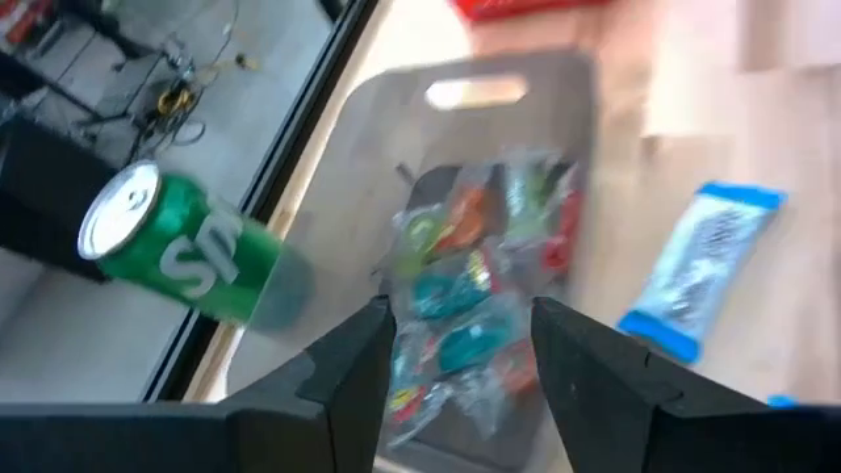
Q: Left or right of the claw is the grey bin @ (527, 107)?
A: Right
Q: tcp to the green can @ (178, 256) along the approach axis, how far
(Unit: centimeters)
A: 10.2 centimeters
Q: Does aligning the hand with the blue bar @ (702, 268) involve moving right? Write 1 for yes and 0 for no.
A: 1
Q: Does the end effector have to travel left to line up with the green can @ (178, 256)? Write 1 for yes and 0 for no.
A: 1
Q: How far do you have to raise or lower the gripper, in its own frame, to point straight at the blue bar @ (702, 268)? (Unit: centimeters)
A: 2.1 centimeters down
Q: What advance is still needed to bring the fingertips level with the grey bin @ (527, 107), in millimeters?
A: 144 millimeters
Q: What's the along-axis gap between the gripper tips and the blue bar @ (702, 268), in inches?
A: 3.0 inches
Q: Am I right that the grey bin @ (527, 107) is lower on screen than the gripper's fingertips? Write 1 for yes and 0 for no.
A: 0
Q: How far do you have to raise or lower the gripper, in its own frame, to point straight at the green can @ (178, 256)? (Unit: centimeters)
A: 2.6 centimeters down
